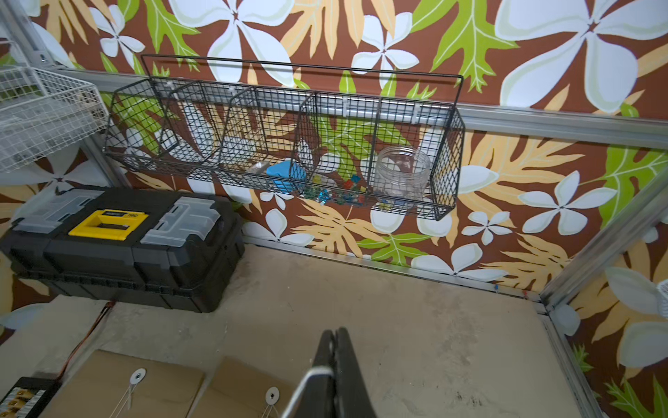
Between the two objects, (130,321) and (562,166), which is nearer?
(562,166)

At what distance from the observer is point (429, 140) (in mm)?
424

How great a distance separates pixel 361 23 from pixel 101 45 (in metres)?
0.512

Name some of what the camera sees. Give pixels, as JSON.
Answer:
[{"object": "string", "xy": [314, 369]}]

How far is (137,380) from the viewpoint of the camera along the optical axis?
0.431 meters

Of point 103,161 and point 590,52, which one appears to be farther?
point 103,161

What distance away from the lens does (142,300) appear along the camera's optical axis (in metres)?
0.515

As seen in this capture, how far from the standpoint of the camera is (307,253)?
0.661 m

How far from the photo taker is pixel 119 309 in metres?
0.530

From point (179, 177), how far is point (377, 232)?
557 millimetres

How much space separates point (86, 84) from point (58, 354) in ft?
1.660

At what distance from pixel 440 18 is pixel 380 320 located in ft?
1.702

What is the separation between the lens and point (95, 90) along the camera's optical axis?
1.548 feet

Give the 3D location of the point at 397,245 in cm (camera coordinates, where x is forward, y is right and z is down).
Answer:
(61.3, 17.1, 8.9)

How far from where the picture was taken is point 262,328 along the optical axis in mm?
504

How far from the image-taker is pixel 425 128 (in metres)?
0.416

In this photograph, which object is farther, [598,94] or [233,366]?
[233,366]

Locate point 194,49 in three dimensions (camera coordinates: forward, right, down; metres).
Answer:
(0.425, -0.251, -0.269)
